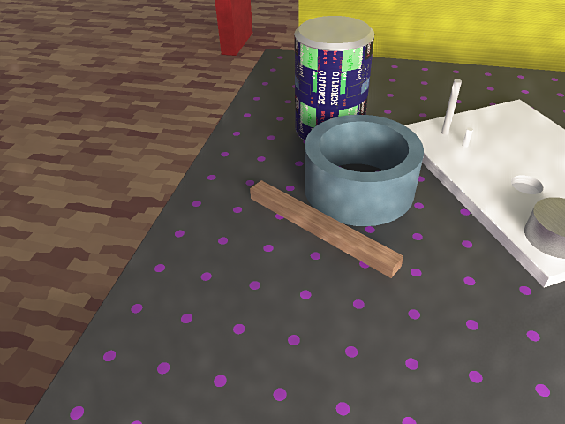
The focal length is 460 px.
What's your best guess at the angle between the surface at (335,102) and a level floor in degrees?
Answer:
90 deg
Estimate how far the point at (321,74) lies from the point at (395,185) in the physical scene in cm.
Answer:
13 centimeters
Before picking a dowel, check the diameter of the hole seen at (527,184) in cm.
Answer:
3 centimeters
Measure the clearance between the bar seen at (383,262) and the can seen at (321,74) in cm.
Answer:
8 centimeters
